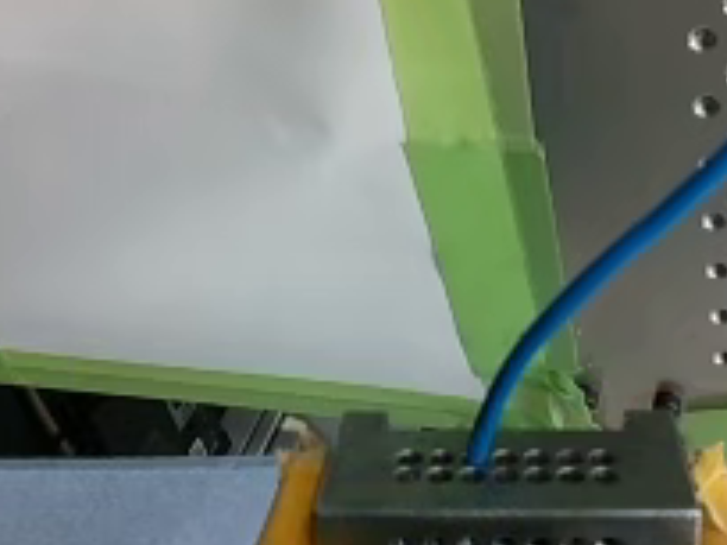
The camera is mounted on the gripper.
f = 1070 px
[INFO] viewer distance to the white sheet seen at 83,97: 37.8 centimeters
[INFO] viewer distance to the spot at 550,154: 31.0 centimeters
[INFO] the spot at 222,311 range from camera: 42.8 centimeters
[INFO] range to the spot at 208,69: 34.1 centimeters
[INFO] the spot at 65,147 camera range: 40.1 centimeters
[INFO] depth to the spot at 575,229: 32.7 centimeters
[INFO] depth of the spot at 269,83: 33.4 centimeters
